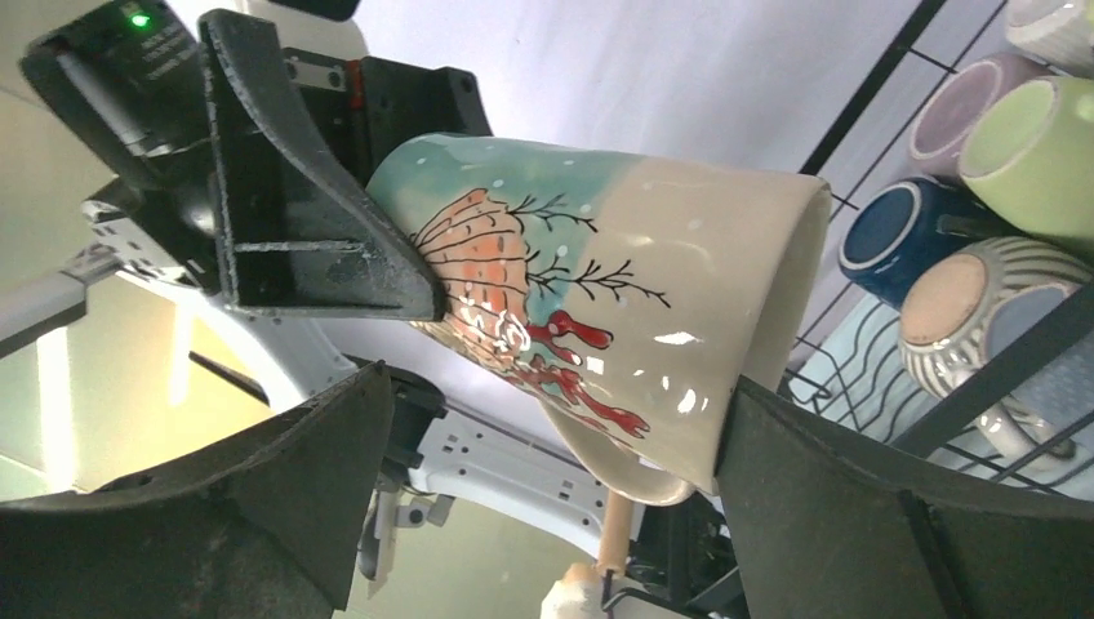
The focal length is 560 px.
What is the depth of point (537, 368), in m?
0.15
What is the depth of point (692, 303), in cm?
12.1
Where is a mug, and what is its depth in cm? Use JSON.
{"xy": [625, 263], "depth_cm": 13.0}
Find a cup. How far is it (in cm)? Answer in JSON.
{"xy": [1027, 154], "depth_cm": 27.0}
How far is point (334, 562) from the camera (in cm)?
10.8
